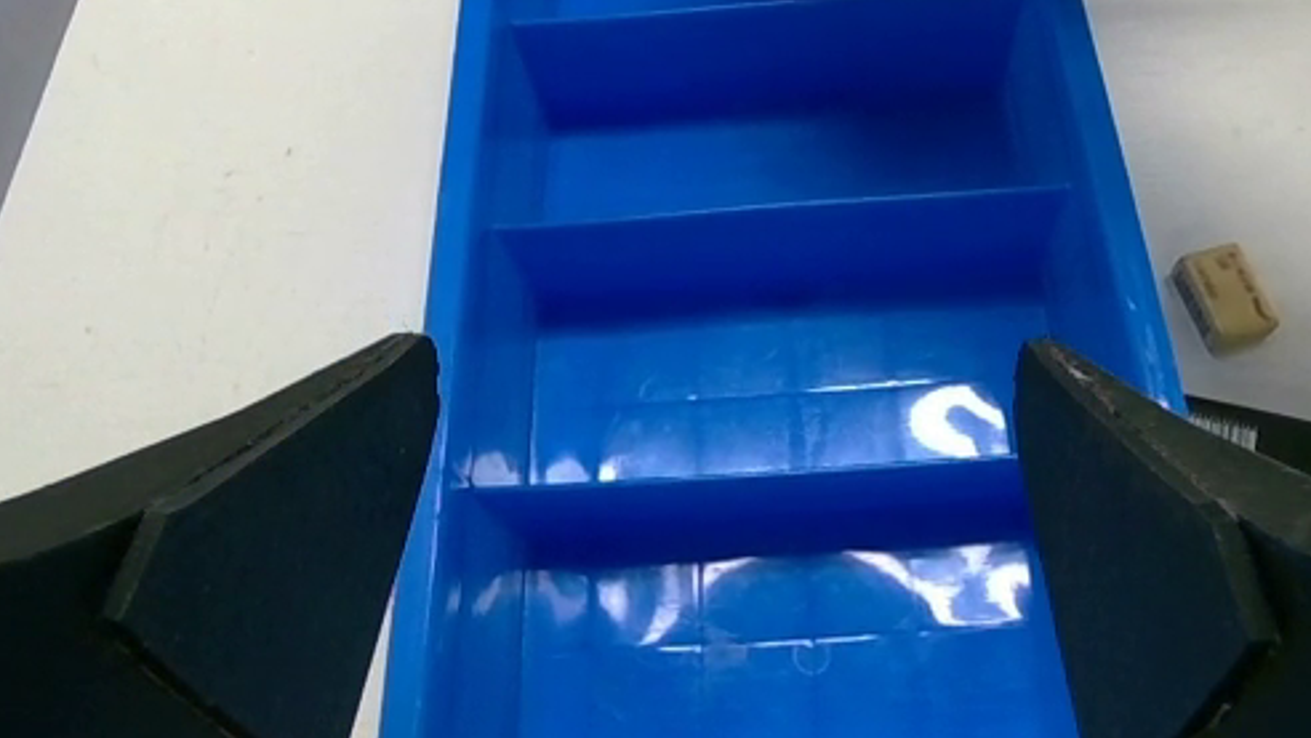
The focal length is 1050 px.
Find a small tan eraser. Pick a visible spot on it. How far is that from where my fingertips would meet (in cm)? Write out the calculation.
Where the fingertips would meet: pixel (720, 360), depth: about 14.9 cm
Small tan eraser: pixel (1232, 310), depth: about 35.3 cm
Ahead = object depth - fingertip depth = 35.3 - 14.9 = 20.4 cm
Right of the fingertips: about 16.6 cm
Down from the fingertips: about 0.6 cm
Straight-line distance = sqrt(ahead^2 + right^2 + down^2) = sqrt(20.4^2 + 16.6^2 + 0.6^2) = 26.3 cm
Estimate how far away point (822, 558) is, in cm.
32.8
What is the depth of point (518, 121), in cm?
36.5
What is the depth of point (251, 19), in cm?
45.6
